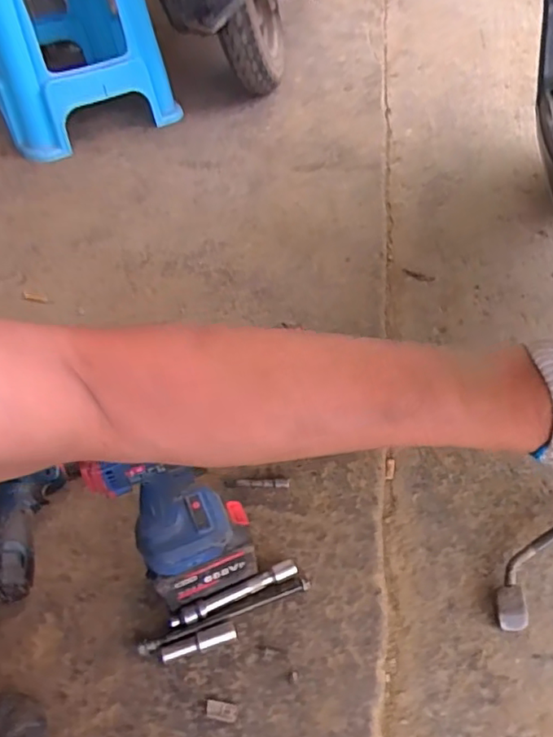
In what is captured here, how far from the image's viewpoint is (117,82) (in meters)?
1.351

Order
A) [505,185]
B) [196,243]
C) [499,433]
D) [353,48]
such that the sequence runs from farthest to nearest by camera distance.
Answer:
1. [353,48]
2. [505,185]
3. [196,243]
4. [499,433]

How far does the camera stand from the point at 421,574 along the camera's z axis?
0.650 meters

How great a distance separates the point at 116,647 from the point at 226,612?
0.122 meters

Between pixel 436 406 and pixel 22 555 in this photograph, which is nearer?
pixel 436 406

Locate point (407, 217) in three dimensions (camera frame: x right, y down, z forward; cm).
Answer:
(27.9, -31.1, 118.8)

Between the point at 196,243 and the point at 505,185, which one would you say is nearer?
the point at 196,243

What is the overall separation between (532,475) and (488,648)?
250 millimetres

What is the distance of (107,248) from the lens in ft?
3.578

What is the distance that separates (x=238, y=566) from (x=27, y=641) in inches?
9.54

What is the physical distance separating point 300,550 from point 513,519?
282mm

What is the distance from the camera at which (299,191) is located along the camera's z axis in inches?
48.24

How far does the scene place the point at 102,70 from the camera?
1.315 meters

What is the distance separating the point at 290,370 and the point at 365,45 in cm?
167.7

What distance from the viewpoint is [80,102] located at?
4.383 feet

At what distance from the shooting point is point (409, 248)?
3.654 ft

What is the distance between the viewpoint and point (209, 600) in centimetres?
60.9

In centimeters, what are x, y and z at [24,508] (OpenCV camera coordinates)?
(-29.8, 17.0, 67.7)

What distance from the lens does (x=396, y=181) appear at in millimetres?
1277

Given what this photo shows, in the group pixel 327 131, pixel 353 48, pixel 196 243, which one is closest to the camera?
pixel 196 243

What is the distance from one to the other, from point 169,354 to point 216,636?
15.71 inches

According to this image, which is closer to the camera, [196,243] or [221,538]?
[221,538]

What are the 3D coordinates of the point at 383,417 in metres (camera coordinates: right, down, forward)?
(0.060, 0.028, 0.306)
